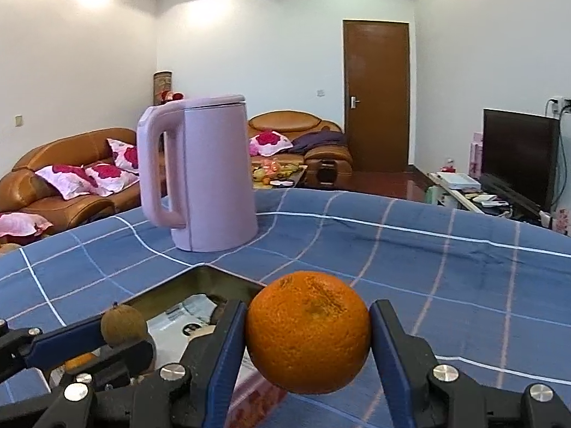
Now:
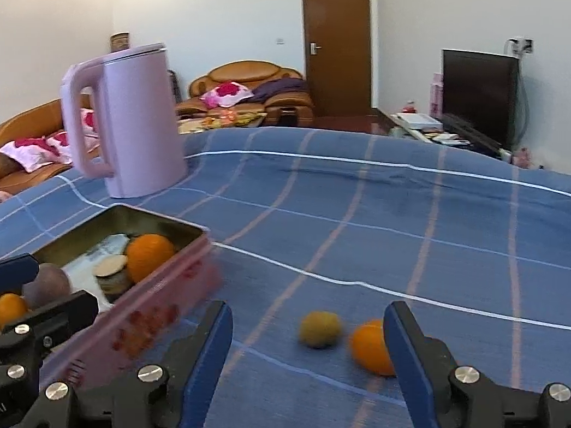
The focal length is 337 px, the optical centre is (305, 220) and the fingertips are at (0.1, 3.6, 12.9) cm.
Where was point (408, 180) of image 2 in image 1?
[486, 255]
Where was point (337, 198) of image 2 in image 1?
[420, 271]
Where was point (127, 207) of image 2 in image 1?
[211, 267]
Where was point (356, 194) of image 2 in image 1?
[440, 268]
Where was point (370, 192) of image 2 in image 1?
[451, 266]
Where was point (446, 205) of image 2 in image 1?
[521, 280]
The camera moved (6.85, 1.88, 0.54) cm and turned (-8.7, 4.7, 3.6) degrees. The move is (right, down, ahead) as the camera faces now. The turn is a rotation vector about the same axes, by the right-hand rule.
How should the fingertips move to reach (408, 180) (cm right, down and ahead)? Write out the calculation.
Same point in image 1: (486, 255)
Lens distortion: too large to triangulate
Depth ≈ 35.9 cm
Right of the camera ≈ 11.4 cm
Down from the camera ≈ -4.5 cm
From the fingertips = (right, down, depth) - fingertips = (11.4, -4.5, 35.9) - (0.1, 3.6, 12.9) = (11.3, -8.1, 23.0) cm
Between the fingers? no
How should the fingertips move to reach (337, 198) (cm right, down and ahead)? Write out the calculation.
Same point in image 1: (420, 271)
Lens distortion: too large to triangulate
Depth ≈ 38.0 cm
Right of the camera = (x - centre x) * depth / focal length = (337 - 305) * 38.0 / 337 = 3.6 cm
Down from the camera = (y - centre y) * depth / focal length = (198 - 220) * 38.0 / 337 = -2.5 cm
From the fingertips = (right, down, depth) - fingertips = (3.6, -2.5, 38.0) - (0.1, 3.6, 12.9) = (3.5, -6.1, 25.1) cm
Between the fingers? no
